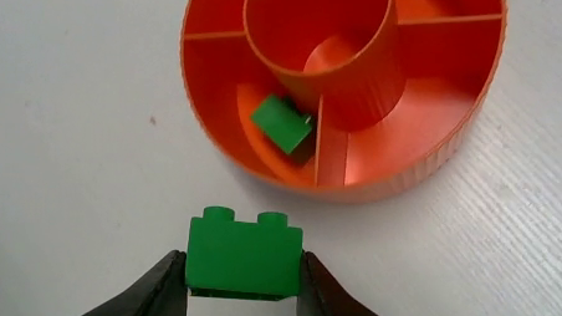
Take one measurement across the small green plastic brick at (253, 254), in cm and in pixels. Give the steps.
Actual size ≈ 3.1 cm
Edges: (188, 249), (300, 258)
Size in the image = √((300 - 188)² + (258 - 249)²) = 112 px
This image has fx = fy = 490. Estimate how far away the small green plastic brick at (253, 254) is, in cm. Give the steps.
Depth = focal length × actual size / size in the image = 490 × 3.1 / 112 = 13.6 cm
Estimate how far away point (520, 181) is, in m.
0.274
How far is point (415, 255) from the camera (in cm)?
28.9
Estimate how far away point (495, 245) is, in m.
0.276
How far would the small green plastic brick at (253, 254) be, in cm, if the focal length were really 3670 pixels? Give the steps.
Depth = focal length × actual size / size in the image = 3670 × 3.1 / 112 = 101.6 cm
